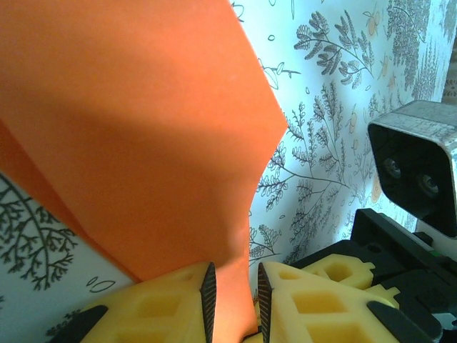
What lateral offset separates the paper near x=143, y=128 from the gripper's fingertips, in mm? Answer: 23 to the left
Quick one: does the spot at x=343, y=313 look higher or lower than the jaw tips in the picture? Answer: lower
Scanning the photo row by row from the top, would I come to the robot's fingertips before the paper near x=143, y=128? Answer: no
